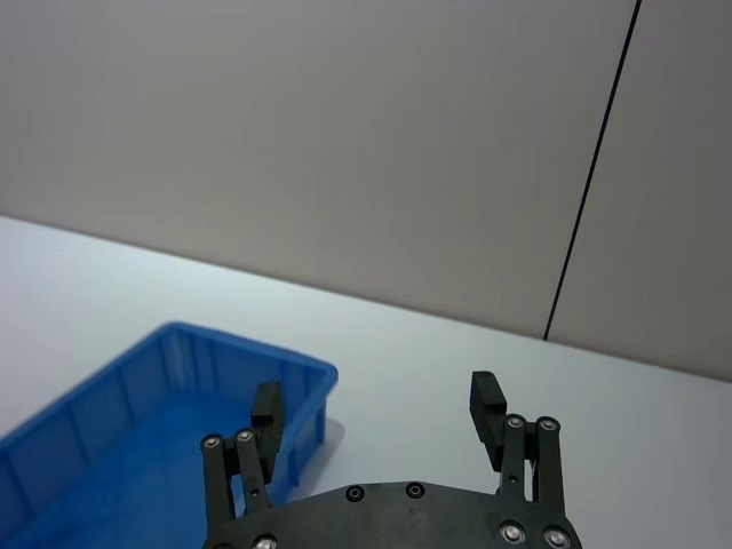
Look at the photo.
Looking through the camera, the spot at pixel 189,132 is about 61.6 cm away.
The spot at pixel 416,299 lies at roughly 60.2 cm from the camera.
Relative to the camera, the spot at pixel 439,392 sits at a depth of 46.1 cm.
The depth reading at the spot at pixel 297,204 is 60.3 cm.
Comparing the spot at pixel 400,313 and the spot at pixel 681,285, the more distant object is the spot at pixel 400,313.
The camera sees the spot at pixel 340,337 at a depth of 53.7 cm.
